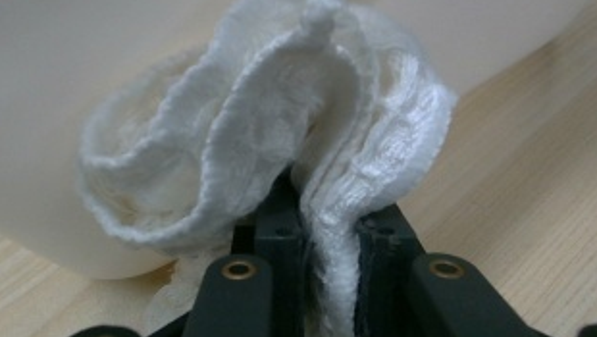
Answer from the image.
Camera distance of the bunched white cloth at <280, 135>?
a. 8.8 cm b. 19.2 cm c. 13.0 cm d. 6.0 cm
a

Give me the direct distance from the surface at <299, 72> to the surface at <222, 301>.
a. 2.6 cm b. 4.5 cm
b

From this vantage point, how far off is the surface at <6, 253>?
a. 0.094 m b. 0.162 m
b

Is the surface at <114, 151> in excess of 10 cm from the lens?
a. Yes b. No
b

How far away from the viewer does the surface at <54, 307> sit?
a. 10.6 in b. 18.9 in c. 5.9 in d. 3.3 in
c

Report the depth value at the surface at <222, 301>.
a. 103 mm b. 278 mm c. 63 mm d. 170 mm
c

